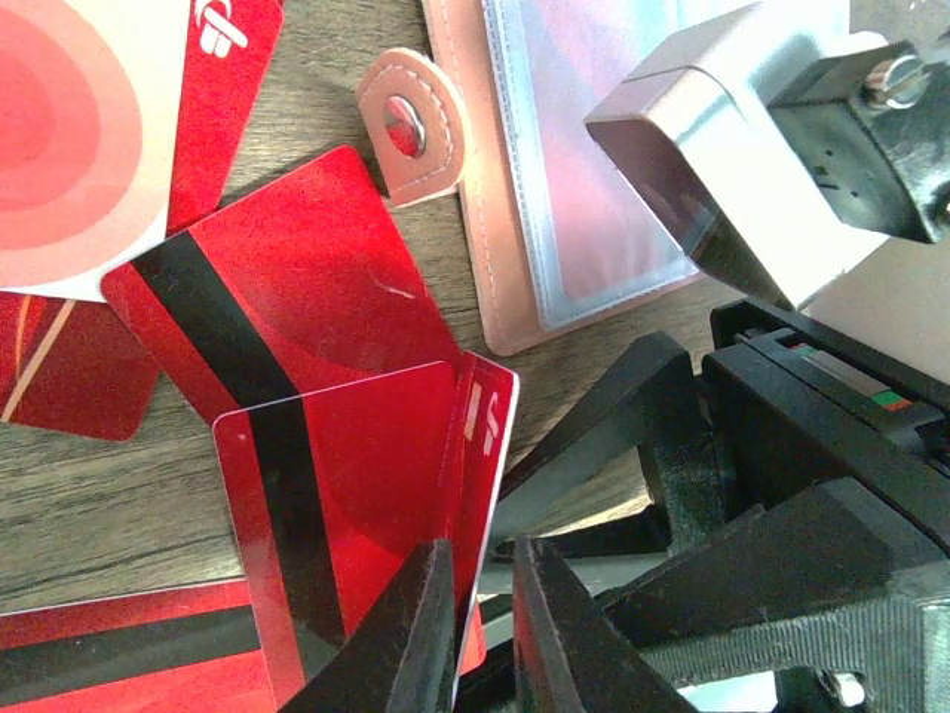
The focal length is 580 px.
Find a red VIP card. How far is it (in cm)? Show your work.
Location: (291, 293)
Endpoints: (167, 373), (406, 250)
Apparent size = √((406 - 167)² + (373 - 250)²) = 269 px
True size ≈ 5.3 cm
Distance from the camera = focal length × true size / apparent size = 580 × 5.3 / 269 = 11.4 cm
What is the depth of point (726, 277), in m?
0.10
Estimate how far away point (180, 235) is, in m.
0.10
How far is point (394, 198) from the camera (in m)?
0.11
